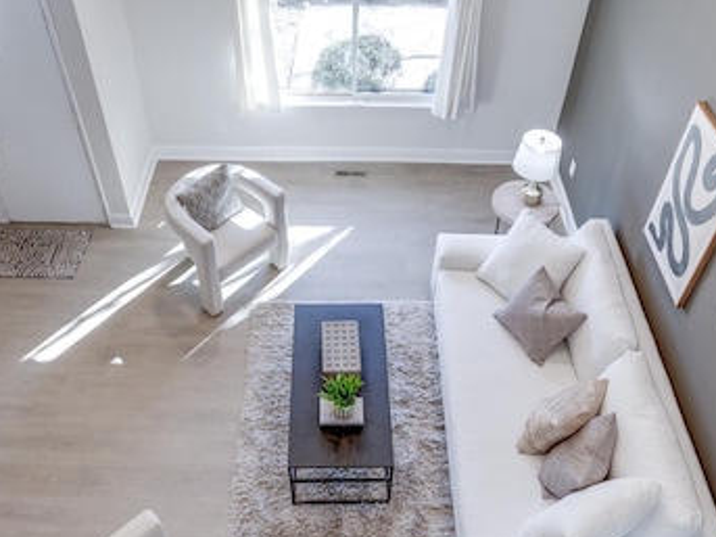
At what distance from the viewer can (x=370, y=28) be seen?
5.02 meters

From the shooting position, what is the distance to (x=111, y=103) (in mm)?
4378

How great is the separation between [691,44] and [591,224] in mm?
1136

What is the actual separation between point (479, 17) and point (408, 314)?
7.86ft

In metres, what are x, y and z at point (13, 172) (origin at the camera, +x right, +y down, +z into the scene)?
(-2.69, -0.75, 4.51)

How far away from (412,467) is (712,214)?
76.7 inches

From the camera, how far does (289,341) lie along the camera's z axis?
3994 mm

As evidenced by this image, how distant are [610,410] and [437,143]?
327 centimetres

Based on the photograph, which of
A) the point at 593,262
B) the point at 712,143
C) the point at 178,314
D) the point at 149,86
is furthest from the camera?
the point at 149,86

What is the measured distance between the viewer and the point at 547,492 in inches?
113

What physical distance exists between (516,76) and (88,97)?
3.43m

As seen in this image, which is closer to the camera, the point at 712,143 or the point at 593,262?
the point at 712,143

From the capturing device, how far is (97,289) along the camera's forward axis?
14.1 ft

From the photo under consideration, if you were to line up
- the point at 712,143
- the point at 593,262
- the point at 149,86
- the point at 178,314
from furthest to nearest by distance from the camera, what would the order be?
1. the point at 149,86
2. the point at 178,314
3. the point at 593,262
4. the point at 712,143

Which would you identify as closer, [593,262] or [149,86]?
[593,262]

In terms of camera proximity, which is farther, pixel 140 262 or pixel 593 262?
pixel 140 262

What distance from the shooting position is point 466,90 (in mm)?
5083

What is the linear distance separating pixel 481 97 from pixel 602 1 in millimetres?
1202

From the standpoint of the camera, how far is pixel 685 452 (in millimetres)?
2767

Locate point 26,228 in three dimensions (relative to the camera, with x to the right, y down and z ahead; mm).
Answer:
(-2722, -329, 4759)

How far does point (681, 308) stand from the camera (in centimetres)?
303

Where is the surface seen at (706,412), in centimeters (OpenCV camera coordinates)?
(153, 63, 277)

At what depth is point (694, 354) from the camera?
2900mm
